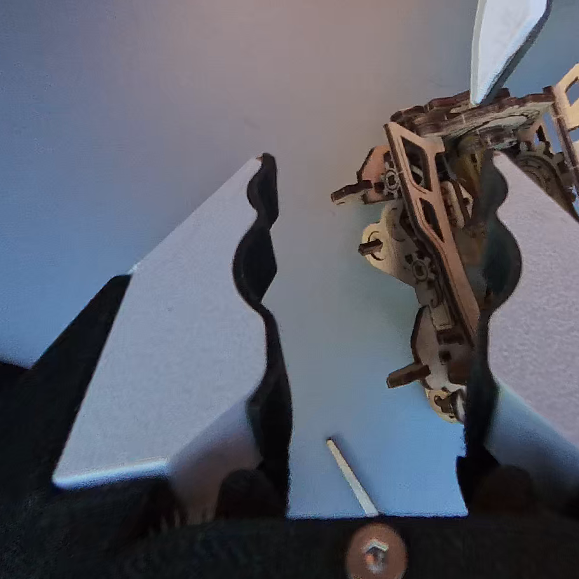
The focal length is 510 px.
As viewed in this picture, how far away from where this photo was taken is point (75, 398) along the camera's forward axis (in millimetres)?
80

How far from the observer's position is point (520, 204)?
0.100m

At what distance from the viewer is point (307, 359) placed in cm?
19.9

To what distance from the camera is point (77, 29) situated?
0.653ft

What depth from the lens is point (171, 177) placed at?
19.9 cm

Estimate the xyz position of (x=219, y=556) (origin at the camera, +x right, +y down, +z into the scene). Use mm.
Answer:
(-6, 25, 58)

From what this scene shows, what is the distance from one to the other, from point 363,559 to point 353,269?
147mm

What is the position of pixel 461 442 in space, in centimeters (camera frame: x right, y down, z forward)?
(6.7, 5.7, 19.8)

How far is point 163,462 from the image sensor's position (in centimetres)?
7.1

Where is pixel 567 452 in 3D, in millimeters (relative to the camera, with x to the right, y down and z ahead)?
(35, 20, 63)

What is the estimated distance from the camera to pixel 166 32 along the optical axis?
0.199 m

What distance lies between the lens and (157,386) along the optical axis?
0.262ft

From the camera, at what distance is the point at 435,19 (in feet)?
0.651
